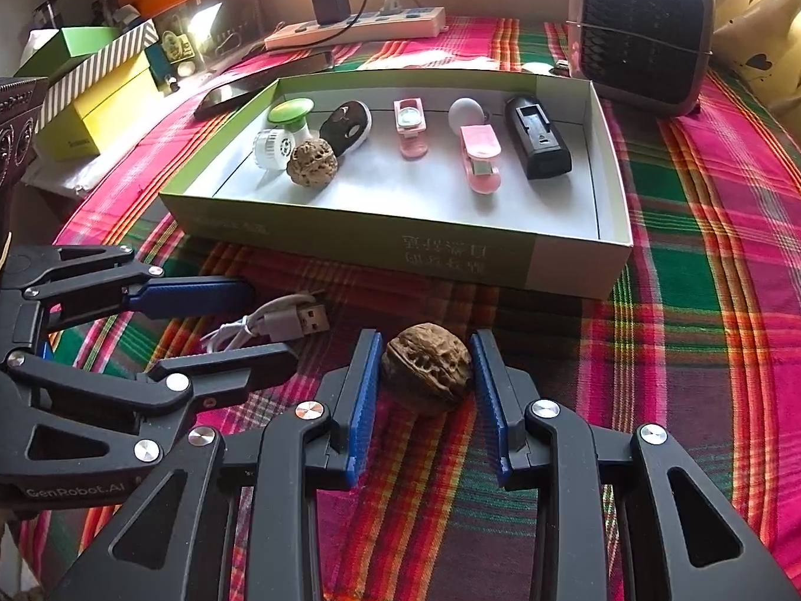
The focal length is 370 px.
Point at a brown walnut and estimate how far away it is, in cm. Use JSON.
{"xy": [426, 365], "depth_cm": 10.4}
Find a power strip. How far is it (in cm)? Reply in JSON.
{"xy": [423, 21], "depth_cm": 37.6}
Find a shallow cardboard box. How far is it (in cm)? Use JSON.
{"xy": [423, 235], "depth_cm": 13.8}
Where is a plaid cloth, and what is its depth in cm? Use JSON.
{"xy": [686, 347], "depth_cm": 12.1}
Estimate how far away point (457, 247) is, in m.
0.138
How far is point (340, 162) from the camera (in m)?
0.222
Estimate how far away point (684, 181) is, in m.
0.187
